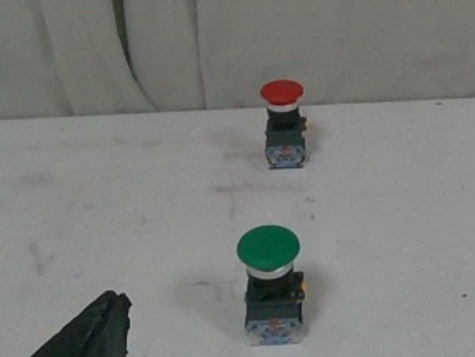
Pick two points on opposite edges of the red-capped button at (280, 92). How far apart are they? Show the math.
Actual size ≈ 3.7 cm
Endpoints: (260, 92), (302, 92)
Size in the image = 302 - 260 = 42 px
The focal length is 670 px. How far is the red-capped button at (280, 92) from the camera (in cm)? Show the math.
Distance from the camera = focal length · actual size / size in the image = 670 · 3.7 / 42 = 59.0 cm
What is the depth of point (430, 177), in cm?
59.2
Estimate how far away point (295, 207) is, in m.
0.559
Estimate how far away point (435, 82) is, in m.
0.698
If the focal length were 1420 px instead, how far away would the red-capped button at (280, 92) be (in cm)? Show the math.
Distance from the camera = focal length · actual size / size in the image = 1420 · 3.7 / 42 = 125.1 cm
